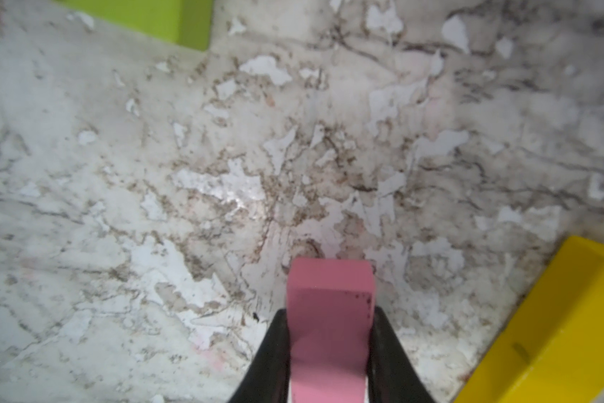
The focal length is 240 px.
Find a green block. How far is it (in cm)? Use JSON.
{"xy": [160, 5], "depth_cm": 5.4}
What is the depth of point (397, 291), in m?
0.09
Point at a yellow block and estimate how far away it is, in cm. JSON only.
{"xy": [586, 321], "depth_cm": 7.4}
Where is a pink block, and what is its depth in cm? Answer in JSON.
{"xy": [332, 287], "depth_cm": 7.5}
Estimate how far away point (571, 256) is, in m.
0.08
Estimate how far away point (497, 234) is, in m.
0.08
